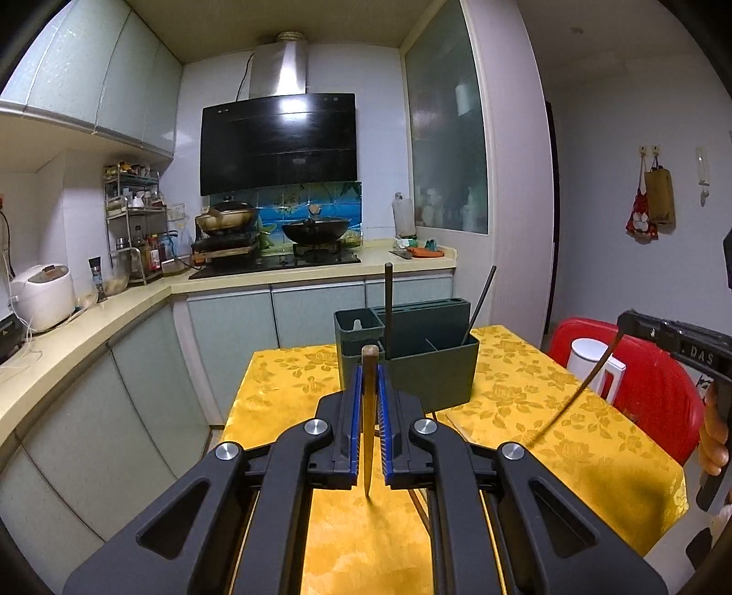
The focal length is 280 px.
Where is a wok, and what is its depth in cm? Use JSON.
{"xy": [316, 230], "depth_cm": 113.3}
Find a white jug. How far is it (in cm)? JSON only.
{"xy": [585, 354], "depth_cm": 56.4}
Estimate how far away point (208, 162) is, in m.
1.169
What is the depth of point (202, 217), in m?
1.061
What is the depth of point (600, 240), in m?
1.489
